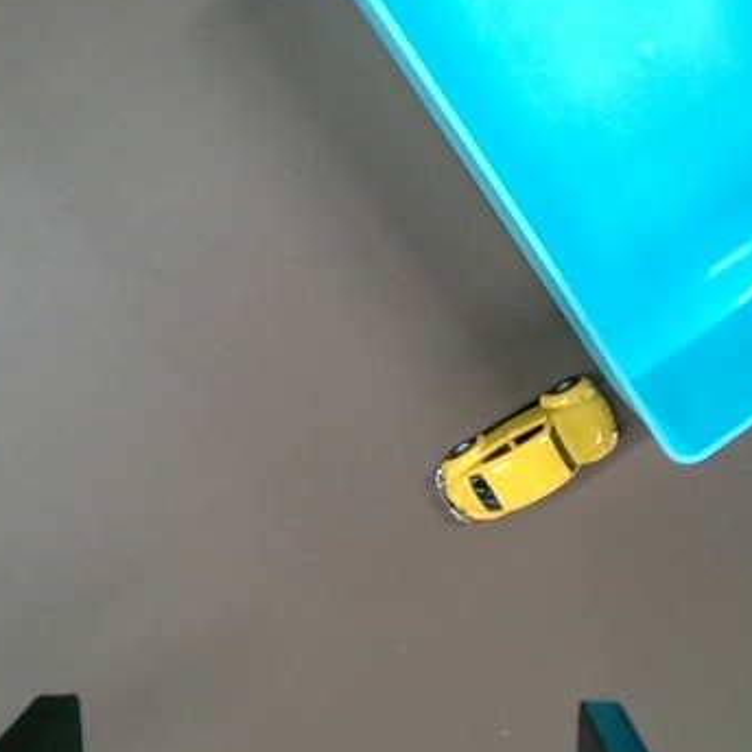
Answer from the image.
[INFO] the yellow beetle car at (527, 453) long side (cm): 11.0
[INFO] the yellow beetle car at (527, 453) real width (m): 0.048
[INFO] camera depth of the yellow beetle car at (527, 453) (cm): 47.0
